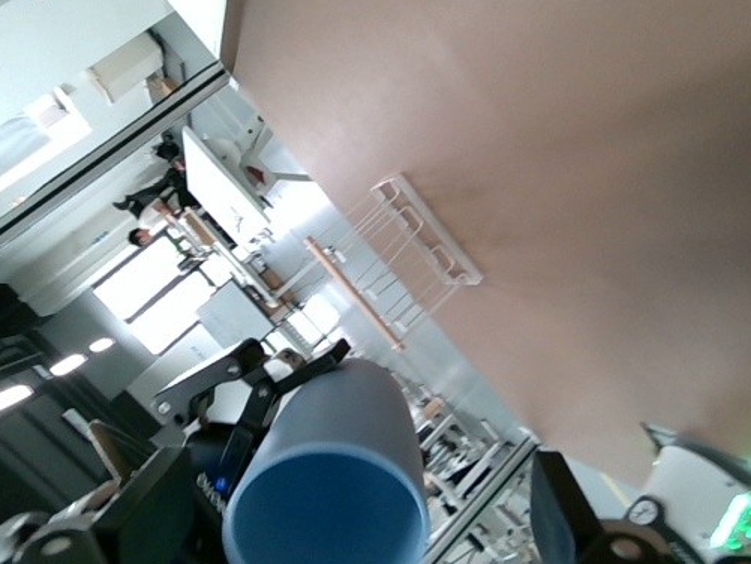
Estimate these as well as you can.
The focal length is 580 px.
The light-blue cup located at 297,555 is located 0.17 metres from the end effector's fingertips.
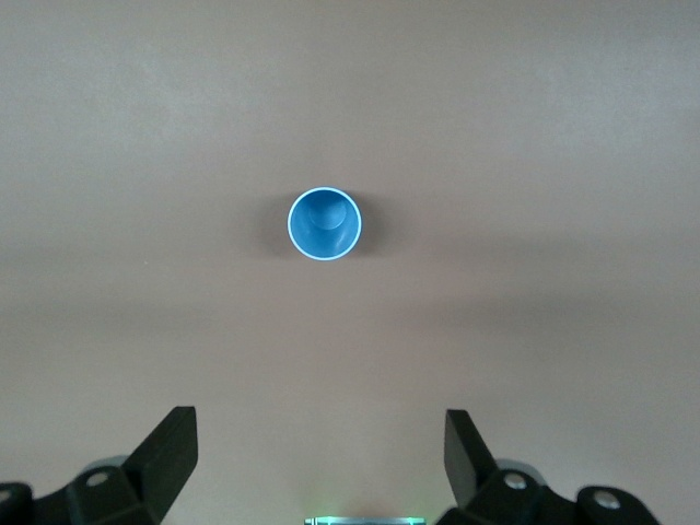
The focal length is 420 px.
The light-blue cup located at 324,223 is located 0.41 metres from the end effector's fingertips.
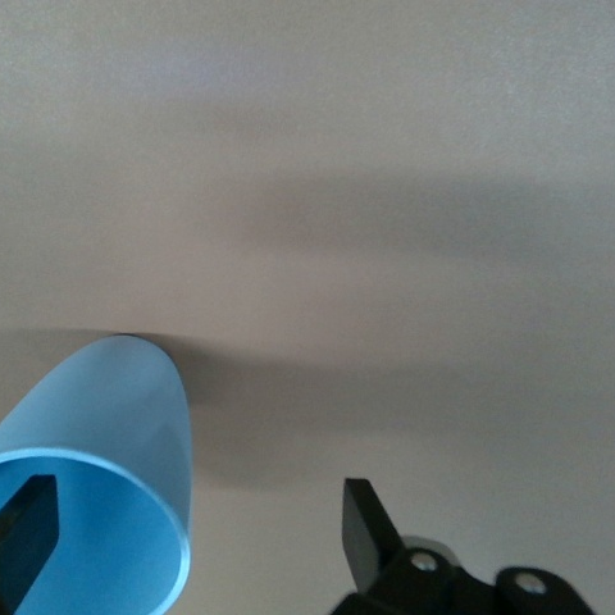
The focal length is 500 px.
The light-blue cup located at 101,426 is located 0.04 metres from the end effector's fingertips.
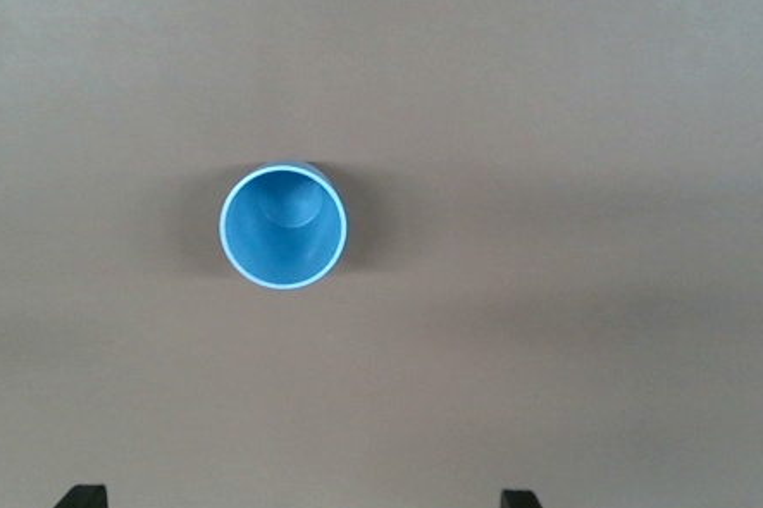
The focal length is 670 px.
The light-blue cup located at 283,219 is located 0.37 metres from the end effector's fingertips.
